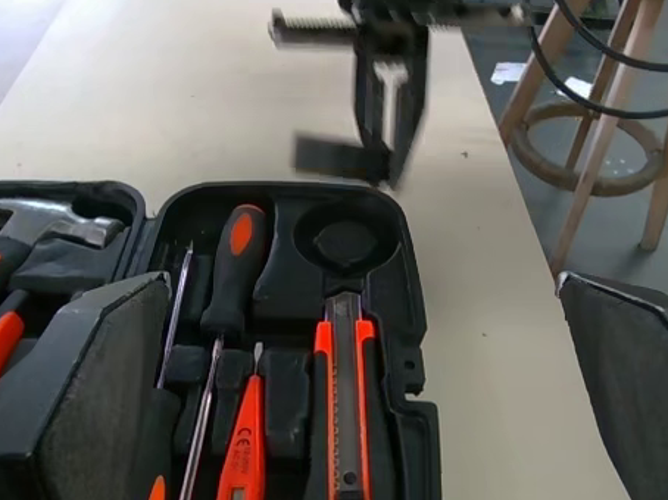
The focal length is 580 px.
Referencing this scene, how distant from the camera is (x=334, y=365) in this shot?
0.254 metres

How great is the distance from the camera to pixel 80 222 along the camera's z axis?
319 mm

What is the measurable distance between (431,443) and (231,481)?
78 mm

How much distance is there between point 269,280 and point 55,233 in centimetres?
12.5

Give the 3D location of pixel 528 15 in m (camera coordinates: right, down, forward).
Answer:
(0.096, -0.116, 0.292)

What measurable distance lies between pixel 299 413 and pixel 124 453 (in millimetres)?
167

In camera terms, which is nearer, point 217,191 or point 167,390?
point 167,390

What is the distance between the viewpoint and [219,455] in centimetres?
23.2

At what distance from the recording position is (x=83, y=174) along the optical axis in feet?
1.258

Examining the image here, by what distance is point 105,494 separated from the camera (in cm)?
7.0

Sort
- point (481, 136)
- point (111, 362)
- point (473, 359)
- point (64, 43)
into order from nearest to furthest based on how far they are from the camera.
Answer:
point (111, 362), point (473, 359), point (481, 136), point (64, 43)

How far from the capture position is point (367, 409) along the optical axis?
0.239 m

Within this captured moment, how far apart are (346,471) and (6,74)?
1.455ft

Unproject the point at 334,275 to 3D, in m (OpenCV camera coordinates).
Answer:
(0.000, 0.013, 0.296)

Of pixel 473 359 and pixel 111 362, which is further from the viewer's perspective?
pixel 473 359

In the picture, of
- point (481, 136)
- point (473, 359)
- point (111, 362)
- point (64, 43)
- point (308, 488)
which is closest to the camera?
point (111, 362)

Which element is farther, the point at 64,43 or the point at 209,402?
the point at 64,43

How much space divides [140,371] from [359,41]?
0.761 feet

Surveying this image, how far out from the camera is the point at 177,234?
1.057ft

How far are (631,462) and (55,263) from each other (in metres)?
0.286

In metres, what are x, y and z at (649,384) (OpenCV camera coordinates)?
(0.041, 0.018, 0.076)

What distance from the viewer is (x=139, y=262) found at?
0.295 meters

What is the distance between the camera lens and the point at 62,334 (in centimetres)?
7.2
